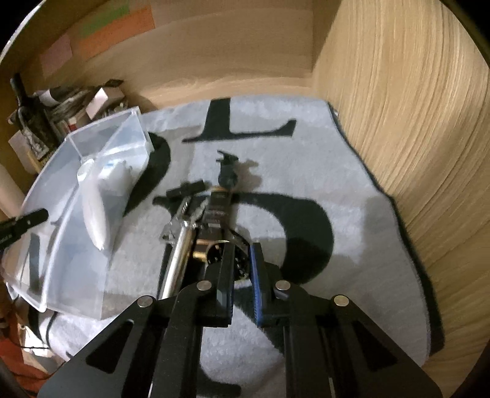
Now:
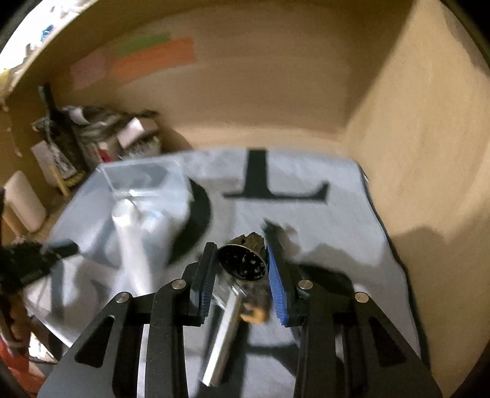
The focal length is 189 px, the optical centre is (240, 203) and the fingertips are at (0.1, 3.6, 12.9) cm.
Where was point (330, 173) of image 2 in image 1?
[297, 110]
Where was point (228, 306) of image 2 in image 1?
[179, 241]
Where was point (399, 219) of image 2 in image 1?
[373, 146]
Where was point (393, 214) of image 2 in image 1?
[367, 142]
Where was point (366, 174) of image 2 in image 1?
[336, 109]
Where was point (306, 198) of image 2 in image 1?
[270, 134]
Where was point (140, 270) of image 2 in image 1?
[97, 220]
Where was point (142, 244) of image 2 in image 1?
[101, 195]
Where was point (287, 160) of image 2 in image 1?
[251, 104]
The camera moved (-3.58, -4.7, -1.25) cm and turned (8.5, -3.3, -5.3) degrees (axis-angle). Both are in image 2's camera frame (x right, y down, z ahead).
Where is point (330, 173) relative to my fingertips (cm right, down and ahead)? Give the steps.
Match in image 1: (297, 110)
Lens distortion: too large to triangulate
Depth by eye ≈ 29.7 cm
Right of the camera ≈ 15.7 cm
Down from the camera ≈ -5.2 cm
From the fingertips = (right, down, depth) - fingertips = (15.7, -5.2, 29.7) - (0.1, 3.6, 12.9) = (15.6, -8.8, 16.8) cm
Would the fingertips close on that exact spot? no
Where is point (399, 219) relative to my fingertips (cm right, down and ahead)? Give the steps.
Match in image 1: (373, 146)
Lens distortion: too large to triangulate
Depth by eye ≈ 17.7 cm
Right of the camera ≈ 20.4 cm
Down from the camera ≈ 2.1 cm
From the fingertips = (right, down, depth) - fingertips = (20.4, 2.1, 17.7) - (0.1, 3.6, 12.9) = (20.3, -1.5, 4.8) cm
Would the fingertips close on that exact spot? no
